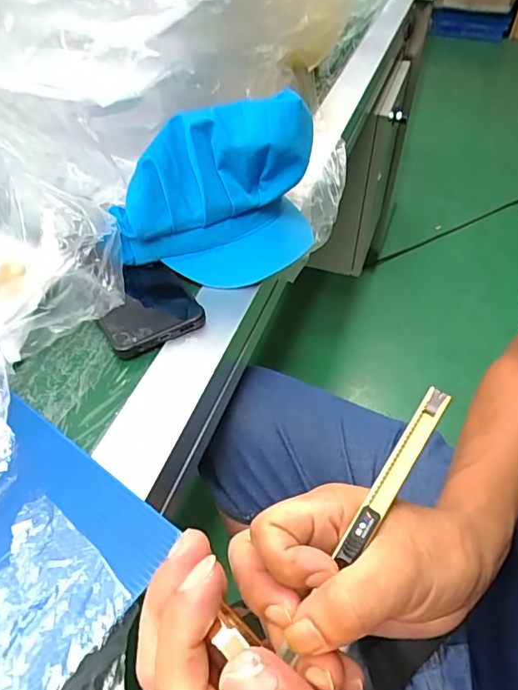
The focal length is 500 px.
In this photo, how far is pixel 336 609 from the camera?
19.7 centimetres

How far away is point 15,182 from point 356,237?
79.7 cm

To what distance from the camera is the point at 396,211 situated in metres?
1.663

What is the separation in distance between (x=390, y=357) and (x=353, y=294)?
0.212 meters

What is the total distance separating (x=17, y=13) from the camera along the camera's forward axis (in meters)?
0.414

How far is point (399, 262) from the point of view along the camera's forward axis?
5.095 ft

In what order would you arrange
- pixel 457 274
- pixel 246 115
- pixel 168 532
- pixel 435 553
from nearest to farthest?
pixel 435 553 < pixel 168 532 < pixel 246 115 < pixel 457 274

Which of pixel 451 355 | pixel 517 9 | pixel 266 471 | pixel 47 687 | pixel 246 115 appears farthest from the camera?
pixel 517 9

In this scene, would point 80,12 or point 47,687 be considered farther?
point 80,12

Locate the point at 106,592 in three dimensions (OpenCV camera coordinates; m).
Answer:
(-0.083, 0.134, 0.273)

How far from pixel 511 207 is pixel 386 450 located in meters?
1.525

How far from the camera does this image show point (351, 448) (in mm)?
465

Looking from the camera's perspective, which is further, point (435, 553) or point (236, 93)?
point (236, 93)

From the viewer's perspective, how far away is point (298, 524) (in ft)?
0.737

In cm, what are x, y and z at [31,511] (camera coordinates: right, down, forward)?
(-13.6, 9.9, 30.1)

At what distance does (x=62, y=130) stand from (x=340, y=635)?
1.416 feet

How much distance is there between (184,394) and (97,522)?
338 mm

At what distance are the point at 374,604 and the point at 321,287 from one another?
1216 millimetres

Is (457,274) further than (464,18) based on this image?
No

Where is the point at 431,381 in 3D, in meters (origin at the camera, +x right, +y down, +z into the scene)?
(0.453, 0.095, 1.320)

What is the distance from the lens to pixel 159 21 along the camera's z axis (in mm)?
421

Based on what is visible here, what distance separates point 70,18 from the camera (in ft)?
1.376

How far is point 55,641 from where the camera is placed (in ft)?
0.847
